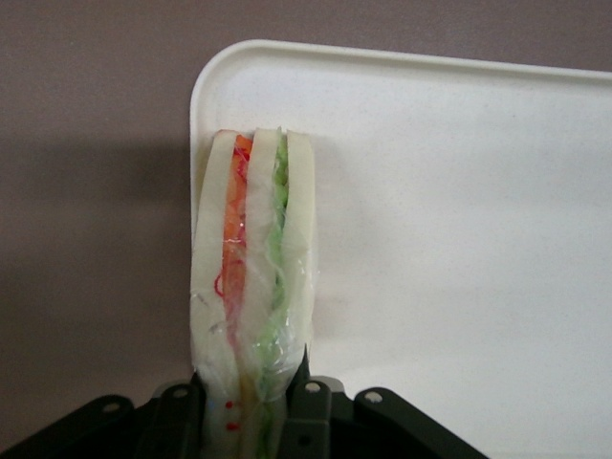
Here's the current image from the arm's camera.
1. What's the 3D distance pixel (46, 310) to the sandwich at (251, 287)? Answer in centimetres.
It's about 16.5 centimeters.
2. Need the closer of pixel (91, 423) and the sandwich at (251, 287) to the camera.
I'd say pixel (91, 423).
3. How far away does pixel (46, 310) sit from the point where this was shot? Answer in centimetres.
The camera is 21.7 centimeters from pixel (46, 310).
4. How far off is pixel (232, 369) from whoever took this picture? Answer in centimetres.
Looks like 11.8 centimeters.
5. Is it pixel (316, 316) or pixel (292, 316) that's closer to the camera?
Pixel (292, 316) is closer.
